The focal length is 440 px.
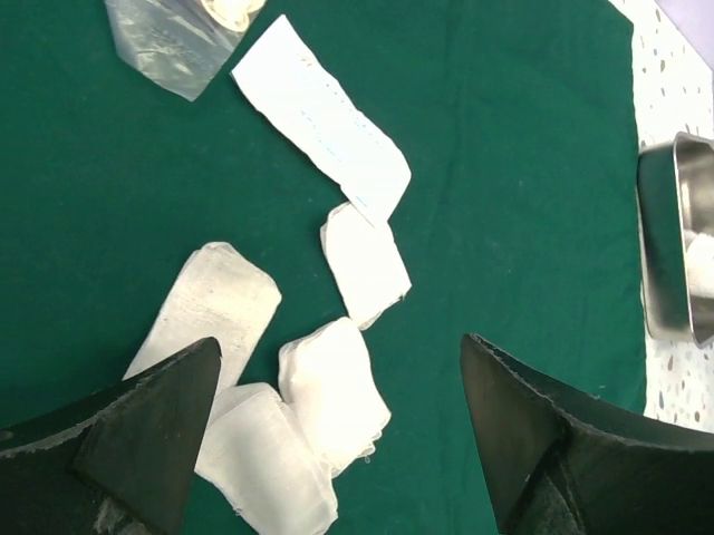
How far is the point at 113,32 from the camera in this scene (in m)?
0.180

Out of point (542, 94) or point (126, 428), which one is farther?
point (542, 94)

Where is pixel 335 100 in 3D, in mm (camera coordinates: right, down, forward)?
(-16, -95, 243)

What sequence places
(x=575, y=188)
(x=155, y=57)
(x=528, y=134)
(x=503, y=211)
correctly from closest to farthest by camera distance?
(x=155, y=57) → (x=503, y=211) → (x=528, y=134) → (x=575, y=188)

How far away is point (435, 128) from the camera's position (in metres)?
0.294

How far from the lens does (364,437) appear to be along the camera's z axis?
0.233 metres

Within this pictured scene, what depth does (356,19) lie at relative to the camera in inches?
10.17

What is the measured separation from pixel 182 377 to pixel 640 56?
63.2 cm

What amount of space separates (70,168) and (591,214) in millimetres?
418

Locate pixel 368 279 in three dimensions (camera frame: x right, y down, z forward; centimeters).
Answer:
(0.3, 0.5, 25.0)

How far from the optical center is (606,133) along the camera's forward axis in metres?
0.446

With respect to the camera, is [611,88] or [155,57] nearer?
[155,57]

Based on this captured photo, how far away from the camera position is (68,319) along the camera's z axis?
16.6 cm

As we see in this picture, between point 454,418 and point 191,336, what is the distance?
18.2cm

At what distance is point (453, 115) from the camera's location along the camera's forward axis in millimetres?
306

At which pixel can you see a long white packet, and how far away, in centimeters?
(324, 118), 23.8 centimeters

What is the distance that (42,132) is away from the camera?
164 mm

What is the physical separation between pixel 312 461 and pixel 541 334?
236 mm
